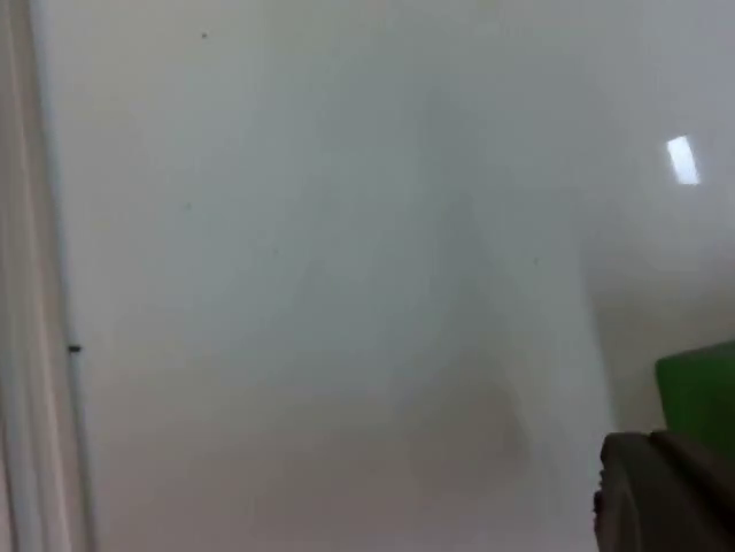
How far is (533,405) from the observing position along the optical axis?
0.15m

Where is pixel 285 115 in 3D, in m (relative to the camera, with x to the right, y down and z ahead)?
(-0.017, -0.035, 0.142)

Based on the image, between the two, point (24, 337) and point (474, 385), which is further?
point (474, 385)

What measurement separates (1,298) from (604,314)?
12.6cm

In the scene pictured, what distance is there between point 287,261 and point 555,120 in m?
0.08

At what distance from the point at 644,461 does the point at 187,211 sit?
8.8 cm

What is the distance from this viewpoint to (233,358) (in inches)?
5.08

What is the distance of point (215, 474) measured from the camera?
0.408 feet

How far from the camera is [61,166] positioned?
123 mm

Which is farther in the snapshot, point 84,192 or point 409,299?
point 409,299

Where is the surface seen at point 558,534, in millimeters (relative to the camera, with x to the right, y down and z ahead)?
(40, 52, 151)

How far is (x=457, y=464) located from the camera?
0.14 m

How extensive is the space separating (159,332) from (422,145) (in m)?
0.07

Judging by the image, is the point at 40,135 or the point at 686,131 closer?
the point at 40,135

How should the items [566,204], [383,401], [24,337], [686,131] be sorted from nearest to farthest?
[24,337] → [383,401] → [566,204] → [686,131]

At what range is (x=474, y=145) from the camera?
0.16 metres

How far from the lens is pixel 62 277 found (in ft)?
0.39

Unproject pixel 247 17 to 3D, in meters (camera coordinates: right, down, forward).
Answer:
(-0.025, -0.054, 0.142)

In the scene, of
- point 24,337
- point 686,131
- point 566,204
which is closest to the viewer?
point 24,337

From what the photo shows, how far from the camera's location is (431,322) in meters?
0.15

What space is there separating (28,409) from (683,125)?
168 millimetres

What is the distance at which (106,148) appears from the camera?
12.6 cm

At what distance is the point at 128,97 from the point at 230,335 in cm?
4.7
